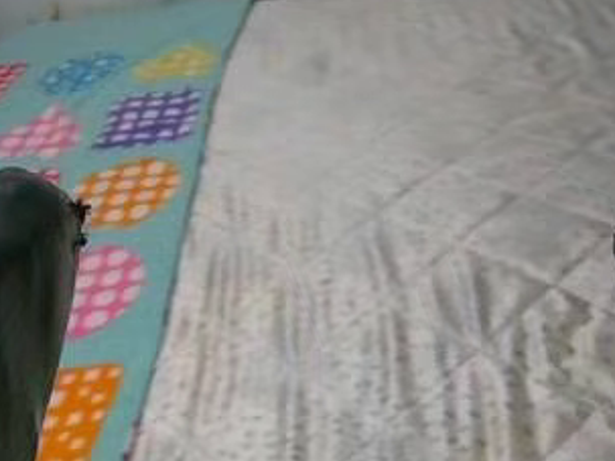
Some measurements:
1. Distance between the spot at 593,226 and the spot at 488,37 please
Report lengths in cm.
41.6
2. Distance between the spot at 437,285 and the spot at 354,224 please
Report lengths in cm.
11.9
3. Distance between the spot at 67,82 and the spot at 555,204 please
Report lengths in cm.
70.2
4. Say the depth of the spot at 354,224. Report lengths in cm.
76.3
5. Tell me which of the spot at 593,226 and the spot at 453,104 is more distant from the lens.
spot at 453,104
